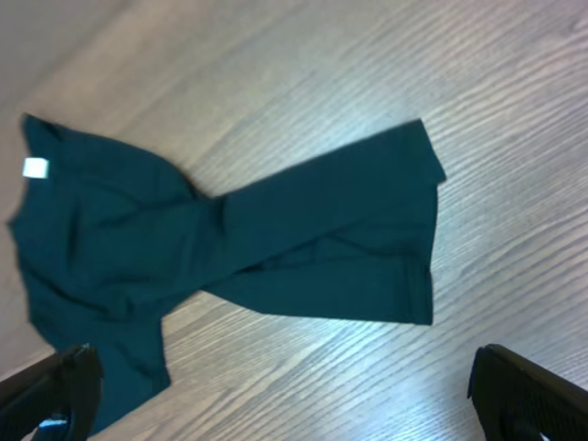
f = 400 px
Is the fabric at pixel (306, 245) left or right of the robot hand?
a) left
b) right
b)

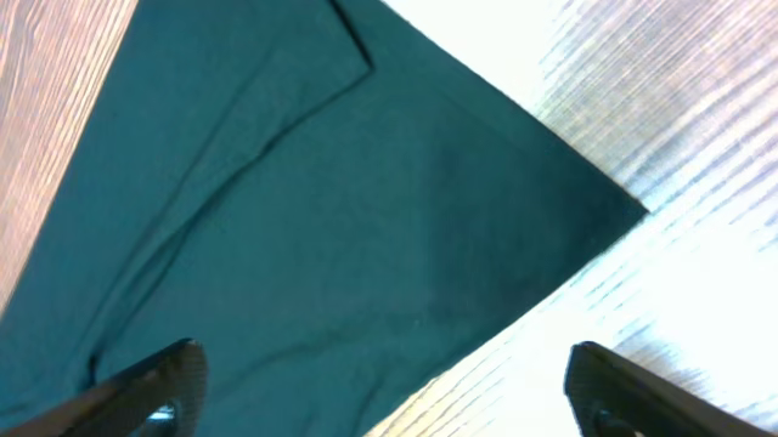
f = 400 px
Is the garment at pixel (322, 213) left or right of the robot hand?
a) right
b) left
b)

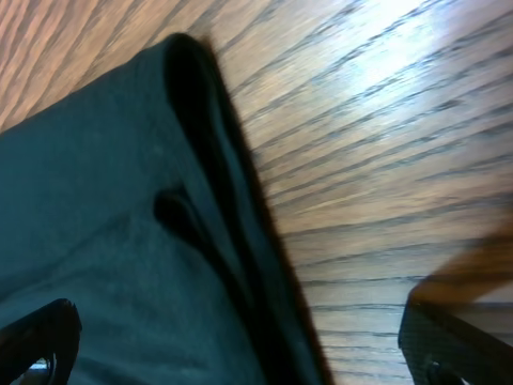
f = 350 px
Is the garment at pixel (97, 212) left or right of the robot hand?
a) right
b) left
b)

